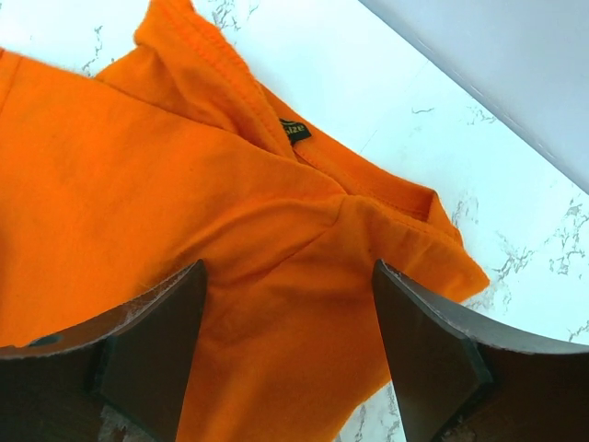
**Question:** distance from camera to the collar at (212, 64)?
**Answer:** Its depth is about 14.8 centimetres.

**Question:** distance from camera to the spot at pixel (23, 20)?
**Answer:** Its depth is about 15.7 centimetres.

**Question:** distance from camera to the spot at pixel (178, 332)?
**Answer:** Its depth is about 11.4 centimetres.

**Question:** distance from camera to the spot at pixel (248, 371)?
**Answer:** Its depth is about 14.8 centimetres.

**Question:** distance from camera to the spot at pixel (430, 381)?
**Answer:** Its depth is about 9.0 centimetres.

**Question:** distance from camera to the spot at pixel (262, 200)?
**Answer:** Its depth is about 15.3 centimetres.

